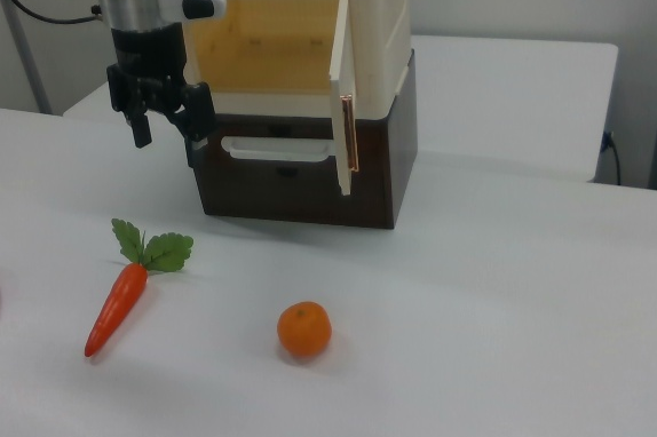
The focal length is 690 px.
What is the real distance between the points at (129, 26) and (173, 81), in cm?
7.8
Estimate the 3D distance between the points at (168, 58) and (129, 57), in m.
0.04
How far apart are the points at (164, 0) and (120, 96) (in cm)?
16.9
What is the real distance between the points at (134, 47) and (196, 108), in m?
0.09
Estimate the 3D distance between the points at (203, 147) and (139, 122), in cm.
10.0
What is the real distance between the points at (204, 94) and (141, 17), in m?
0.10
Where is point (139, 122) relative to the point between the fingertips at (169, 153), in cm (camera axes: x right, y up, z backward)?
-3.8, 3.8, -0.5
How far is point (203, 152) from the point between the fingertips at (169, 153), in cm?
5.9
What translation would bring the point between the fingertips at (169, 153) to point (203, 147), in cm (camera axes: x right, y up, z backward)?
4.5, 0.6, 4.1
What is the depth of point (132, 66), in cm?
74.2
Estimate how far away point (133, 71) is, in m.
0.74
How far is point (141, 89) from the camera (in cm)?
78.4
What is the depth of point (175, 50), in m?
0.75
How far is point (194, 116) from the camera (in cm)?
75.5
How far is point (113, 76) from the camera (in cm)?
81.3
